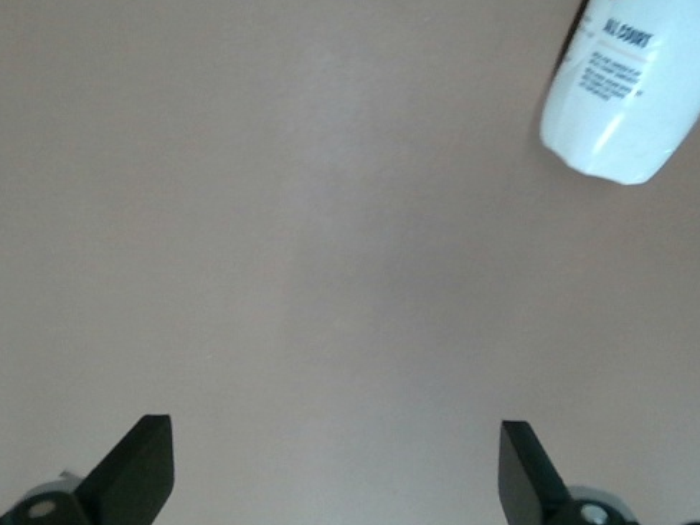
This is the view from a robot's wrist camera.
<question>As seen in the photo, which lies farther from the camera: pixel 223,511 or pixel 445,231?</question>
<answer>Pixel 223,511</answer>
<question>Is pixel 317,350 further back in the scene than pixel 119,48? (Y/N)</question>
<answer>Y</answer>
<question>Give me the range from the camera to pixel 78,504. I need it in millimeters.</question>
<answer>Approximately 113 millimetres</answer>
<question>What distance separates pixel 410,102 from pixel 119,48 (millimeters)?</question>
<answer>Approximately 190 millimetres</answer>
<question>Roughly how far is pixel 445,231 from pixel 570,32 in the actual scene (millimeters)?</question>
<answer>Approximately 156 millimetres</answer>
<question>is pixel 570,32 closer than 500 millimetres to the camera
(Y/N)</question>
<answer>Y</answer>
